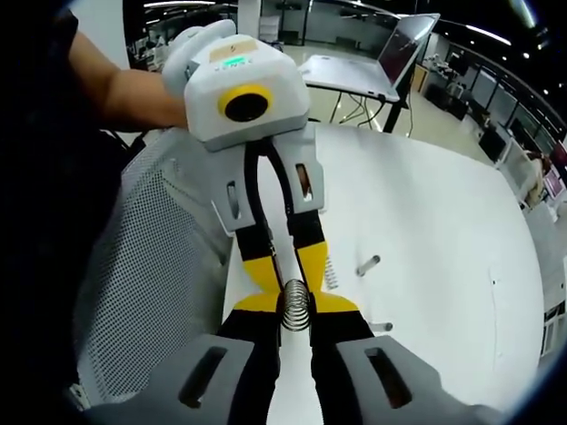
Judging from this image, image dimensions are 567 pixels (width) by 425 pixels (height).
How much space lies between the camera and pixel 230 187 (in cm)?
12.9

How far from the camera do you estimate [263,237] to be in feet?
0.42

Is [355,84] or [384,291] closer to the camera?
[384,291]

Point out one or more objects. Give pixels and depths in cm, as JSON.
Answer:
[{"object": "spring", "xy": [297, 306], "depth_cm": 11.6}]

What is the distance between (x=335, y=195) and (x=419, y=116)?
348.1 cm

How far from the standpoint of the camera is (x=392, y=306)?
234 mm

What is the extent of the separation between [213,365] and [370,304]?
0.26 meters

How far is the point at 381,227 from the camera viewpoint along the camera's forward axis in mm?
314

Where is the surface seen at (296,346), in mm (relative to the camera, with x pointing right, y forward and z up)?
(16, 209, -177)

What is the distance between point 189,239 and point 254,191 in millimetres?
173

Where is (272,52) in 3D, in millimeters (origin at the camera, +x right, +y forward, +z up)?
(-6, 66, 74)

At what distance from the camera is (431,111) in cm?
277.7

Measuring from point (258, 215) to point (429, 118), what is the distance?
398.1 centimetres

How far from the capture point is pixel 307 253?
0.13m

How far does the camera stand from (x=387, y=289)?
0.25 m

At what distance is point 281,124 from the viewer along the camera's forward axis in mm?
108

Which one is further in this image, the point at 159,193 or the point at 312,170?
the point at 159,193

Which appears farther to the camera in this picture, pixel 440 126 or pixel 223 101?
pixel 440 126
